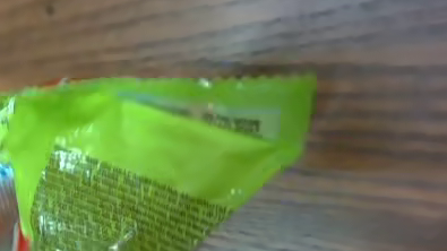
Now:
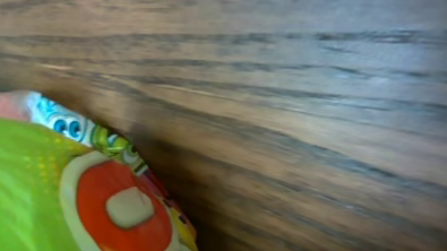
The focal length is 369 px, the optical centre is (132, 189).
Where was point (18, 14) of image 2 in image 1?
[120, 30]
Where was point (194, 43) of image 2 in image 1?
[278, 22]
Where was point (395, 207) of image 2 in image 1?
[416, 82]
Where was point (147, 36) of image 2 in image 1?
[242, 24]
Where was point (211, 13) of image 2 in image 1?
[289, 2]
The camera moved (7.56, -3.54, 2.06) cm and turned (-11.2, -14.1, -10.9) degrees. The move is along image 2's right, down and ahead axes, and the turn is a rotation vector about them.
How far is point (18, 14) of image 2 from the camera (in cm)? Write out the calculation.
In image 1: (120, 30)
Lens distortion: small
Corrected for the turn = (120, 30) rotated by (11.2, 14.1, 10.9) degrees = (259, -62)
Shift in x = 259 - 18 = 241 px
Pixels from centre = 259 - 132 = 127 px
Depth = (focal length · move right - pixels from centre · move ahead) / shift = (369 · 7.56 - 127 · 2.06) / 241 = (2789.64 - 261.62) / 241 = 2528.02 / 241 = 10.5 cm
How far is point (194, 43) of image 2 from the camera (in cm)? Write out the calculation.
In image 1: (278, 22)
Lens distortion: small
Corrected for the turn = (278, 22) rotated by (11.2, 14.1, 10.9) degrees = (473, -62)
Shift in x = 473 - 194 = 279 px
Pixels from centre = 473 - 132 = 341 px
Depth = (focal length · move right - pixels from centre · move ahead) / shift = (369 · 7.56 - 341 · 2.06) / 279 = (2789.64 - 702.46) / 279 = 2087.18 / 279 = 7.5 cm
